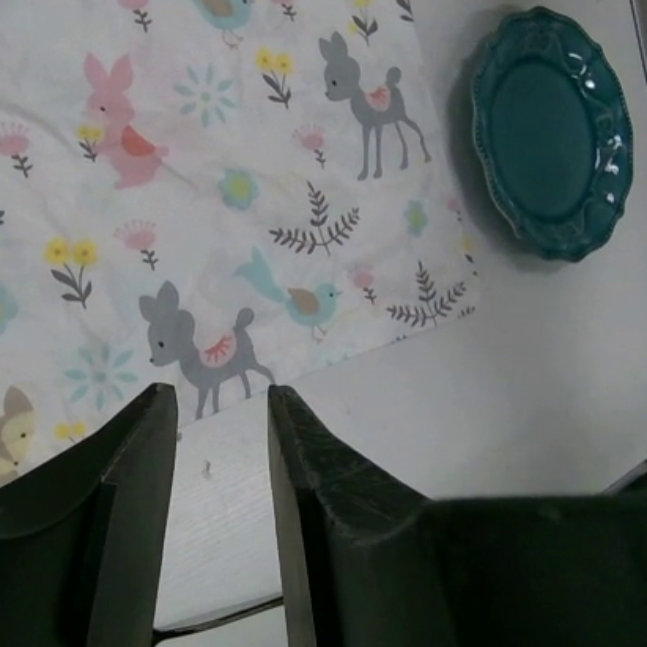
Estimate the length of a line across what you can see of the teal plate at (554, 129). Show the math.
True span: about 20.0 cm
Edges: (518, 15), (589, 253)
Apparent span = sqrt((589 - 518)^2 + (253 - 15)^2) = 248 px
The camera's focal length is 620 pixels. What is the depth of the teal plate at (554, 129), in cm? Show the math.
Depth = focal length * true span / apparent span = 620 * 20.0 / 248 = 50.0 cm
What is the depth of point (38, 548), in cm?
5.7
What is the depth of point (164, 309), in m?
0.356
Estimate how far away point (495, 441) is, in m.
0.486
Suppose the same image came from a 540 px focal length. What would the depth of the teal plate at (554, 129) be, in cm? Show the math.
Depth = focal length * true span / apparent span = 540 * 20.0 / 248 = 43.5 cm
